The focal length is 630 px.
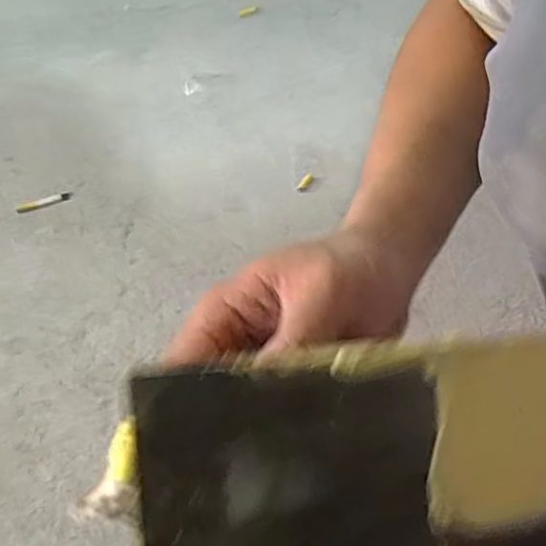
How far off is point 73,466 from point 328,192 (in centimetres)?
40.5

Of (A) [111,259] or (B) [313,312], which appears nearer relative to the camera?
(B) [313,312]

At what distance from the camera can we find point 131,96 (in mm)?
939

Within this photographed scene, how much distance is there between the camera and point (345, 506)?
0.14 m

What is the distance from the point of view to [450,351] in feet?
0.46

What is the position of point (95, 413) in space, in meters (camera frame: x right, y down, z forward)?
(-0.159, 0.129, 0.589)

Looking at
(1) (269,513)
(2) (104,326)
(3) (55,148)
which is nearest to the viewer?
(1) (269,513)

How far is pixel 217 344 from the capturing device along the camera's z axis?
0.793 feet

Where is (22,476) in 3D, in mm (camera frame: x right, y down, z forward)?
(-211, 175, 556)

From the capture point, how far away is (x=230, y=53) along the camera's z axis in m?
0.98

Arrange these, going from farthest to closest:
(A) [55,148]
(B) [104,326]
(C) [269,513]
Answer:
(A) [55,148] > (B) [104,326] > (C) [269,513]

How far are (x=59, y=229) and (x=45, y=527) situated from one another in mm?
359

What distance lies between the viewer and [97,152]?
860mm

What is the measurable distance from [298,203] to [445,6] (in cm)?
38.3

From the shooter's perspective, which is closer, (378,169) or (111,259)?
(378,169)

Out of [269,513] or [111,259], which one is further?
[111,259]

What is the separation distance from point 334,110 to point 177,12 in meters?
0.39

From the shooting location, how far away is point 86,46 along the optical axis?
1.04 m

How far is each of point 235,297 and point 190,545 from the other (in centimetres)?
12.5

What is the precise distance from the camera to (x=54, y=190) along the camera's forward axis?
0.81 m

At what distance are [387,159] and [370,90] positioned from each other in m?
0.60

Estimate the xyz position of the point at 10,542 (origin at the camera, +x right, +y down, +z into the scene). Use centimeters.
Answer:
(-20.5, 21.5, 51.5)

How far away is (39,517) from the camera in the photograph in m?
0.53
